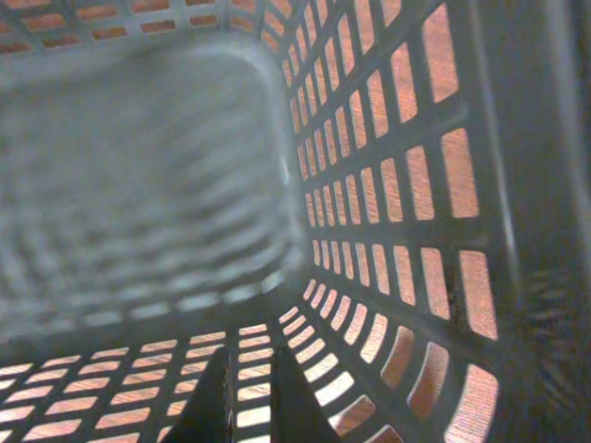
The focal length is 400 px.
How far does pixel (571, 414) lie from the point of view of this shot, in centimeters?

9.4cm.

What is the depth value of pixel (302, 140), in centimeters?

28.9cm.

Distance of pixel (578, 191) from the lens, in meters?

0.089m.

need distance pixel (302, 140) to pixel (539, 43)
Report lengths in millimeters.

203mm.

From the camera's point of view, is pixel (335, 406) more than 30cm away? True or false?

False.

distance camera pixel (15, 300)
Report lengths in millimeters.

296mm.

